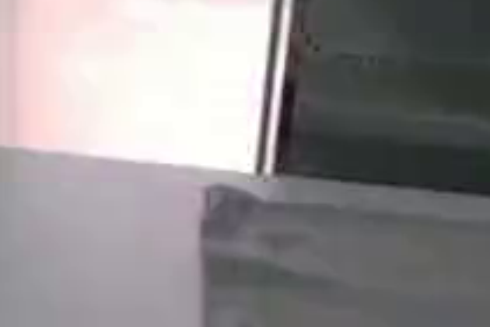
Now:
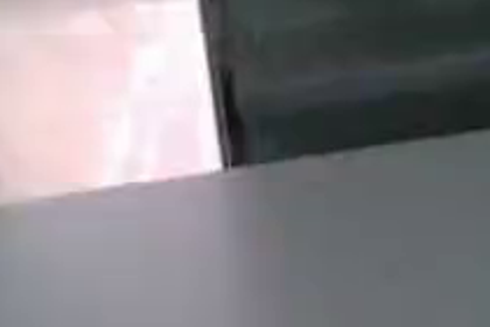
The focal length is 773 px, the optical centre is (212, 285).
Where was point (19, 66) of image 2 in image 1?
[74, 25]
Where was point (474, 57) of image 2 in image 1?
out of view
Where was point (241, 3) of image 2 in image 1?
[313, 18]
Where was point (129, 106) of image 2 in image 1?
[173, 92]
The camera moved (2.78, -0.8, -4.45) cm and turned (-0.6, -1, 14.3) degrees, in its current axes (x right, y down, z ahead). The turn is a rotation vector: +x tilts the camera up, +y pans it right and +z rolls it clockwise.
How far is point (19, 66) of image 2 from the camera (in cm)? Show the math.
In image 1: (74, 25)
Lens distortion: small
With the camera's turn undone = (74, 25) rotated by (0.6, 1, -14.3) degrees = (26, 58)
Shift in y = 58 - 66 = -8 px, too small to triangulate
Depth by eye ≈ 169.1 cm
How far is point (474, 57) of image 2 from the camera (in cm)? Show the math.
In image 1: out of view, so can't triangulate
Depth by eye ≈ 112.2 cm
